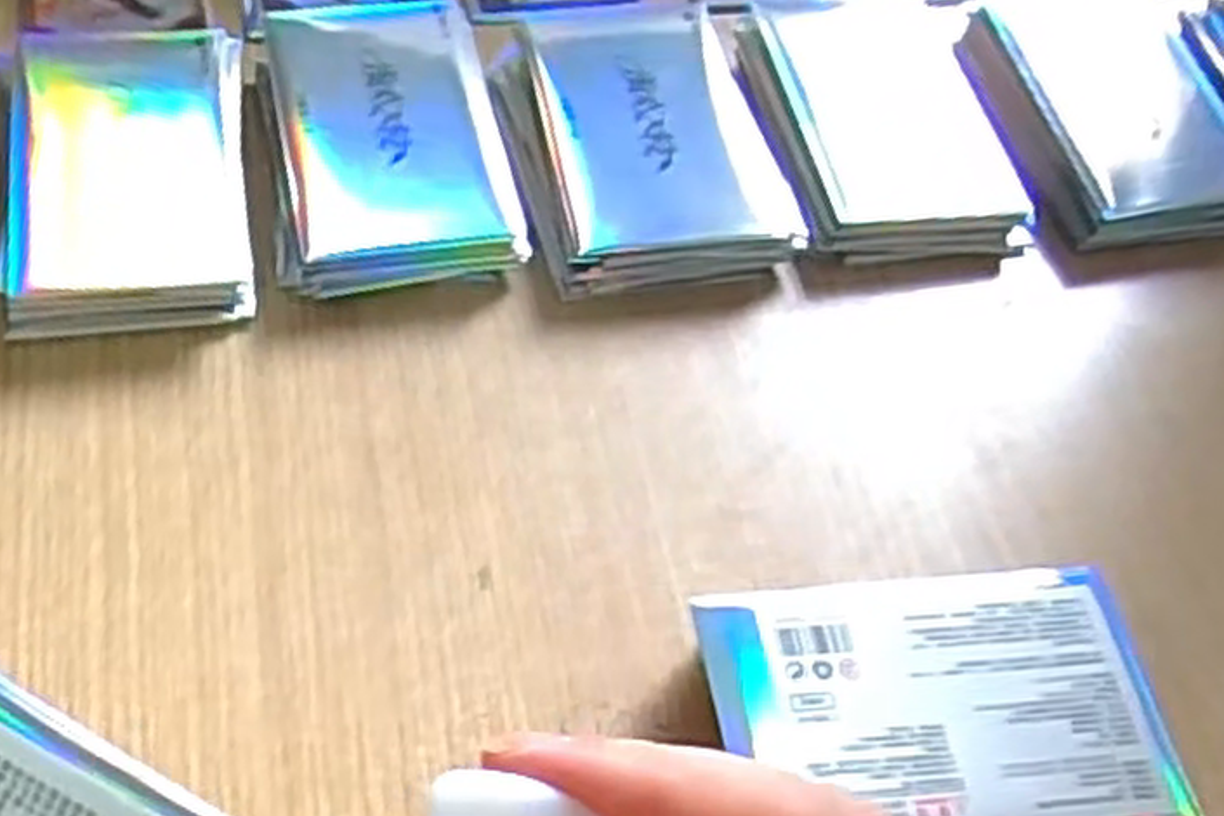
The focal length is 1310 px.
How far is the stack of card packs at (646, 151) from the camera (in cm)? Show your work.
Edge pixels: (596, 7), (688, 282)
True span ~ 8.5 cm
Span in pixels = sqrt((688 - 596)**2 + (282 - 7)**2) = 290 px
Distance = focal length * true span / span in pixels = 1310 * 8.5 / 290 = 38.4 cm
